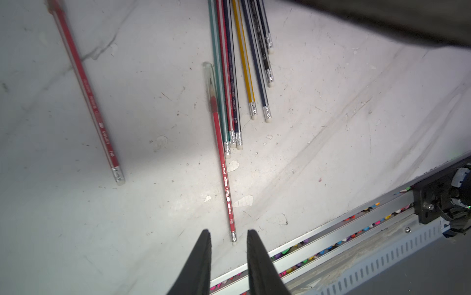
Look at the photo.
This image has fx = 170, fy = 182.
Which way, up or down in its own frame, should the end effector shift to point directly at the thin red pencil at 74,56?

up

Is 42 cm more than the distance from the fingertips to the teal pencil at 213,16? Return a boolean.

true

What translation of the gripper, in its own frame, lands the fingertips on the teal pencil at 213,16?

0.019 m left, then 0.122 m up, then 0.151 m forward

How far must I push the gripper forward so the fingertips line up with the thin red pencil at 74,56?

around 0.108 m

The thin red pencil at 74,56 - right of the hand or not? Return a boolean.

false

